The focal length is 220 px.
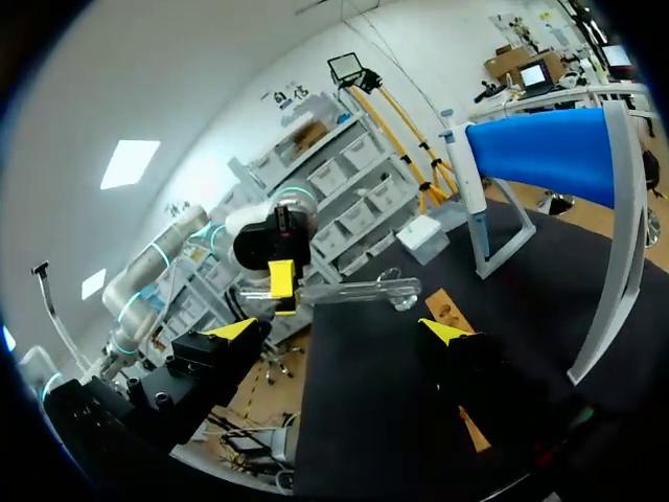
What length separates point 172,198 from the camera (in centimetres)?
230.2

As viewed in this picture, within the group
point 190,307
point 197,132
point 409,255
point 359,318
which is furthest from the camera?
point 190,307

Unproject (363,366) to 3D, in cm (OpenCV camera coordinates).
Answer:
(5.1, 25.4, 40.7)

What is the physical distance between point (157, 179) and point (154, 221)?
70.0 cm

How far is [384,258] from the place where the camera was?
2.428 feet

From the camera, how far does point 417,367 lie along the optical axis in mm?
319

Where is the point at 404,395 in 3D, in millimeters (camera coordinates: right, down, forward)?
(106, 247, 286)

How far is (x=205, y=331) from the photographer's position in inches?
90.94

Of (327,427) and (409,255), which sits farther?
(409,255)

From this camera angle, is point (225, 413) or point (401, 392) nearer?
point (401, 392)

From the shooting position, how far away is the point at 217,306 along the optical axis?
2292 mm

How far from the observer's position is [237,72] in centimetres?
160.2

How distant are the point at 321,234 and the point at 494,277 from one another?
65.22 inches

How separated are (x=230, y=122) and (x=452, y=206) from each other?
8.262ft

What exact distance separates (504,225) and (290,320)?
2.178 meters

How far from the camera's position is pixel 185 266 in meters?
2.177

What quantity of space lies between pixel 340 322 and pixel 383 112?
220.1 centimetres

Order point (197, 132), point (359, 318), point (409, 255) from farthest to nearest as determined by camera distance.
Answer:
1. point (197, 132)
2. point (409, 255)
3. point (359, 318)

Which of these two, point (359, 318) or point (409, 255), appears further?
point (409, 255)

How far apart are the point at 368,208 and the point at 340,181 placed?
0.333m

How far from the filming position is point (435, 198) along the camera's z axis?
1760 millimetres

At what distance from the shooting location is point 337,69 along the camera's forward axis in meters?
1.284

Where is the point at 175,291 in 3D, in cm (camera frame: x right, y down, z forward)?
(-203.0, 58.4, 214.2)
